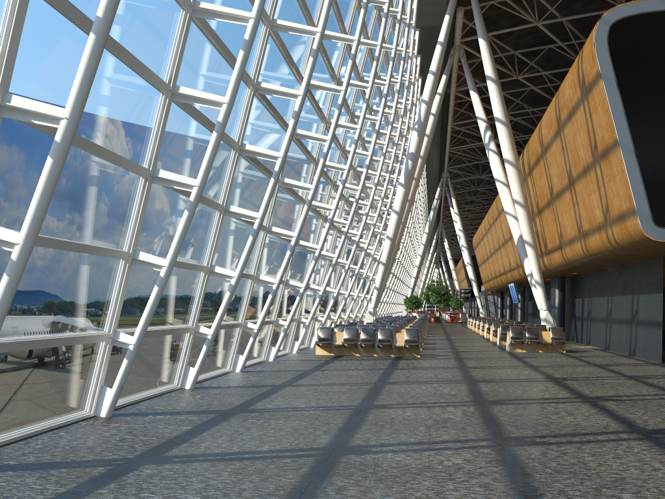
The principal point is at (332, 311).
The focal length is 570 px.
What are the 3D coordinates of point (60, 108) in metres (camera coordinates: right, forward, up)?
(-2.30, 4.84, 1.71)

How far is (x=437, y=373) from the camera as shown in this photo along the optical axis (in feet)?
43.4

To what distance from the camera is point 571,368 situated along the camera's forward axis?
14673 mm

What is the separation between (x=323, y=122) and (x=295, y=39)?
3699 mm

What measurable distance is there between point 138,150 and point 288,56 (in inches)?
209

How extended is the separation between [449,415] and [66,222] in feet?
17.9

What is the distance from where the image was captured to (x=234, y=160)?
10210 millimetres

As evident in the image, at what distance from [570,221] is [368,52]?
8.46 metres

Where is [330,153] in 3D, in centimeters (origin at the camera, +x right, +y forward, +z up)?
(-7, 1697, 470)

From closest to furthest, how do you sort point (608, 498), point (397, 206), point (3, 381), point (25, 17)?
1. point (608, 498)
2. point (25, 17)
3. point (3, 381)
4. point (397, 206)

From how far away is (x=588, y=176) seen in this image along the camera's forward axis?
15.6 metres

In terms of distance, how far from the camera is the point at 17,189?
5495mm

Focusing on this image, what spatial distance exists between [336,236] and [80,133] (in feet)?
49.1

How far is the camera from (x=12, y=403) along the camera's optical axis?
20.4 feet

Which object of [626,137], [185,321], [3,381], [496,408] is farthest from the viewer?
[626,137]

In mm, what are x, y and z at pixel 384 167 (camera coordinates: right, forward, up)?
(2596, 28434, 7167)

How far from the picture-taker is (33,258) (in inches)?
234

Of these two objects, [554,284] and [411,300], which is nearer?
[554,284]

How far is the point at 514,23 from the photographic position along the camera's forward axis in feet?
103

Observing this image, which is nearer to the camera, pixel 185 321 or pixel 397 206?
pixel 185 321

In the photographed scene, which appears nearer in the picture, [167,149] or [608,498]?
[608,498]

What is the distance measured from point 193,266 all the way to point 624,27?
1162 cm

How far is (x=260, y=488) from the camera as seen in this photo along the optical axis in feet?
15.6
